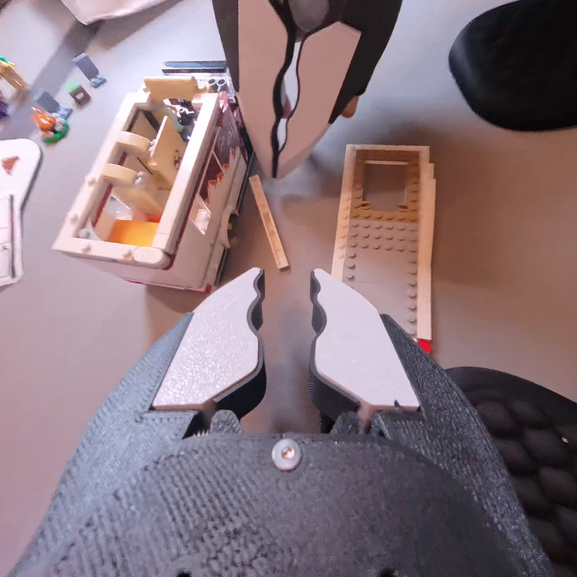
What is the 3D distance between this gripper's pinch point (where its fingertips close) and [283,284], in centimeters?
3.5

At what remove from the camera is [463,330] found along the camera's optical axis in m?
0.15

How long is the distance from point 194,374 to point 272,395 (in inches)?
3.86

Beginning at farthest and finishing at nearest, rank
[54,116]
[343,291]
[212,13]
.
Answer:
[212,13], [54,116], [343,291]

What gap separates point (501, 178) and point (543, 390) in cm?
14.8

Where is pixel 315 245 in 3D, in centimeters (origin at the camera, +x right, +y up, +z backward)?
(2.1, 3.2, -18.4)

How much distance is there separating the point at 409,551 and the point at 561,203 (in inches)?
9.36

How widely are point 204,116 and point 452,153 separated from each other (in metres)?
0.19

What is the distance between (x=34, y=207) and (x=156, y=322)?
18.2 centimetres

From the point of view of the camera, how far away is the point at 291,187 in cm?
20.1

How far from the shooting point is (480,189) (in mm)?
180

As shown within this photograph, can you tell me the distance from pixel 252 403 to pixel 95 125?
333 millimetres

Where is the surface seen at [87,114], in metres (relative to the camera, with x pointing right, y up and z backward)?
(-0.215, 0.187, -0.260)

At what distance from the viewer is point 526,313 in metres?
0.15

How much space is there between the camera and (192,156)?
13.4 centimetres

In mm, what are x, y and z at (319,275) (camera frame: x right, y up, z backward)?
(15, 7, -119)

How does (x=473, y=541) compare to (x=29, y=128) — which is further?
(x=29, y=128)

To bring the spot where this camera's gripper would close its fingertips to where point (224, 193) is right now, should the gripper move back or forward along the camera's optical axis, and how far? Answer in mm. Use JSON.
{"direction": "forward", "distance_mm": 26}

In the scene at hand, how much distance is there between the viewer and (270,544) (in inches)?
1.53

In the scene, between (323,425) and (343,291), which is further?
(323,425)

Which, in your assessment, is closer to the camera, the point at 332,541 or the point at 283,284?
the point at 332,541

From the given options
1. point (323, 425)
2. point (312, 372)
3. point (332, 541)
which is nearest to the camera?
point (332, 541)

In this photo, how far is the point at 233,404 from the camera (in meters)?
0.07

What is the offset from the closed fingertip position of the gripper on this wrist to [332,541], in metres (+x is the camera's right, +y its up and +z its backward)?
(0.007, -0.050, 0.105)

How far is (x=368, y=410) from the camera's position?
6.2cm

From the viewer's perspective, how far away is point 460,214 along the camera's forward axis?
17.6cm

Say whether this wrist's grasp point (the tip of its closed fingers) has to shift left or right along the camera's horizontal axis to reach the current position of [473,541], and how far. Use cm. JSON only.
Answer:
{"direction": "right", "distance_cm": 3.1}
